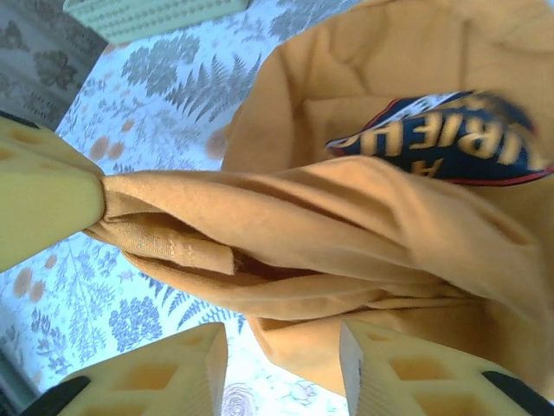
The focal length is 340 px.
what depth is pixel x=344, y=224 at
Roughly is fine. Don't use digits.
one hundred ten millimetres
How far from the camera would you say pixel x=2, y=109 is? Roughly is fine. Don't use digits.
five hundred fifty millimetres
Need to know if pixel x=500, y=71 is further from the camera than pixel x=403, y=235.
yep
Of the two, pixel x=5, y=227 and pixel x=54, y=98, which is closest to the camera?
pixel x=5, y=227
